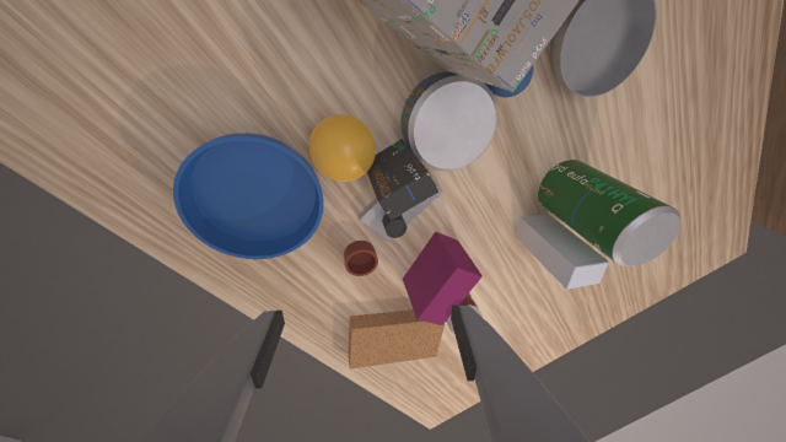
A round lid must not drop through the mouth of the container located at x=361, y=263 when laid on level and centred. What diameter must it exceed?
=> around 3.2 cm
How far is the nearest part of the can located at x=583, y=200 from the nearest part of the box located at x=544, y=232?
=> around 0.8 cm
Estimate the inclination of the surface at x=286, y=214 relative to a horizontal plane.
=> around 0°
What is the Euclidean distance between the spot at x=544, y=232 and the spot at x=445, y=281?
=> around 13.7 cm
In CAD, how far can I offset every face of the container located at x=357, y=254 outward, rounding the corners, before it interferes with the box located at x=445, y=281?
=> around 5.2 cm
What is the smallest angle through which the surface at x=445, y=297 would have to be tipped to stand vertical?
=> around 89°
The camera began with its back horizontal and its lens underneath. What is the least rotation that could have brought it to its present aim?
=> around 34°
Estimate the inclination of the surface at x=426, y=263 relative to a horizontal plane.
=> around 90°
